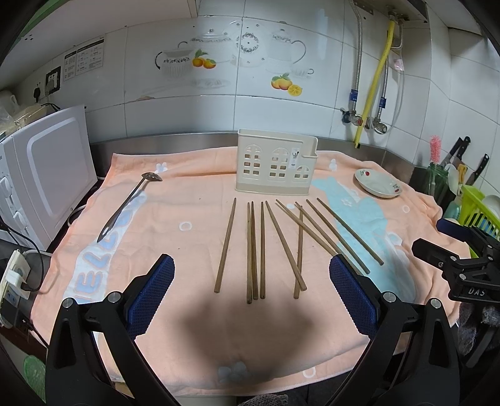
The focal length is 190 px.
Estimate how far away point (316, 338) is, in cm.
18.9
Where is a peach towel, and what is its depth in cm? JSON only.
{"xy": [187, 250], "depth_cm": 30.0}
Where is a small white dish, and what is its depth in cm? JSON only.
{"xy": [378, 184], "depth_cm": 57.6}
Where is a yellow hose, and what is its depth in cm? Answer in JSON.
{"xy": [378, 75], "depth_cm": 42.8}
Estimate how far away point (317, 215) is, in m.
0.417
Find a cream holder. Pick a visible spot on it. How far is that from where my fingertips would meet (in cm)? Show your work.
Where the fingertips would meet: pixel (251, 252), depth ≈ 13.1 cm
Cream holder: pixel (275, 165), depth ≈ 43.7 cm
Forward = object depth - fingertip depth = 43.7 - 13.1 = 30.6 cm
Right of the fingertips ≈ 5.4 cm
Down from the fingertips ≈ -11.7 cm
Straight-line distance = sqrt(forward^2 + right^2 + down^2) = sqrt(30.6^2 + 5.4^2 + (-11.7)^2) = 33.2 cm
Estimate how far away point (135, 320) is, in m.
0.057
